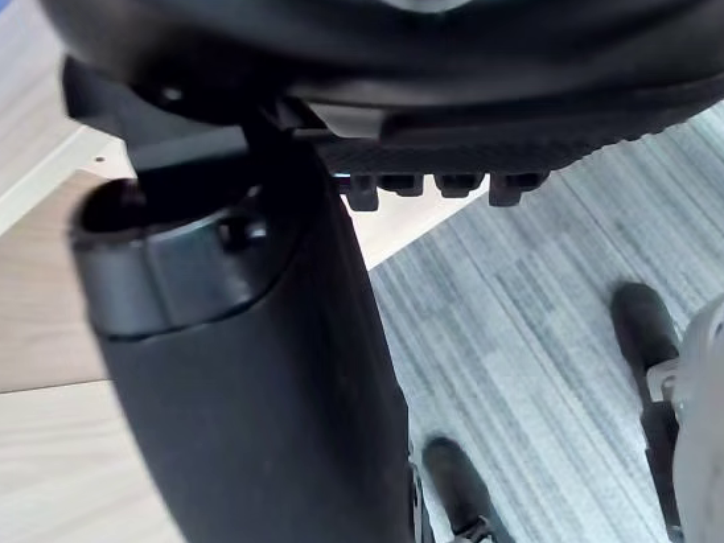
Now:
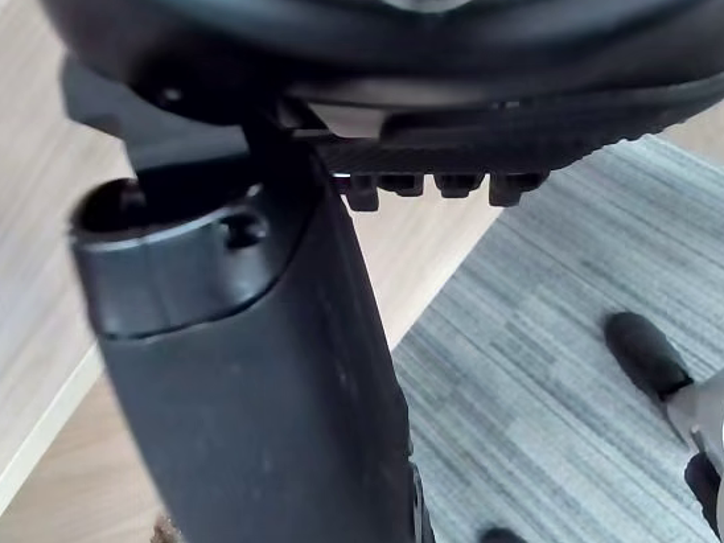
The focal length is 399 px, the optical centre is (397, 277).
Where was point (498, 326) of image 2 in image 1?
[509, 261]
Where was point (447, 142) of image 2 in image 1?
on the gripper
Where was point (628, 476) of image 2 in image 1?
[583, 430]
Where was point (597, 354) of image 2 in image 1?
[597, 315]
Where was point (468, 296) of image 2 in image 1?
[488, 223]
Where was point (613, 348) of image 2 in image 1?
[615, 314]
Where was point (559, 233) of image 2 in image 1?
[604, 187]
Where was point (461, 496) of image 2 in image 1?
[422, 401]
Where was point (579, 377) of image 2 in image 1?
[571, 330]
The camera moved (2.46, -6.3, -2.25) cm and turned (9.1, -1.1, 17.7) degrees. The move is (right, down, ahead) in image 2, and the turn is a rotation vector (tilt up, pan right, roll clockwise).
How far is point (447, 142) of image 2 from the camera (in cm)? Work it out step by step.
Same point in image 1: it moves with the camera, so can't triangulate
Depth ≈ 6.1 cm
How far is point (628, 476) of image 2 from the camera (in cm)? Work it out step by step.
Same point in image 1: (583, 430)
Lens distortion: small
With the camera's turn undone = (583, 430) rotated by (-9.1, 1.1, -17.7) degrees = (656, 437)
Disparity in y = 437 - 476 = -39 px
Pixels from centre = 437 - 277 = 160 px
Depth = (focal length * move down - pixels from centre * move ahead) / disparity = (399 * (-6.3) - 160 * (-2.25)) / (-39) = (-2513.7 - (-360)) / (-39) = -2153.7 / (-39) = 55.2 cm
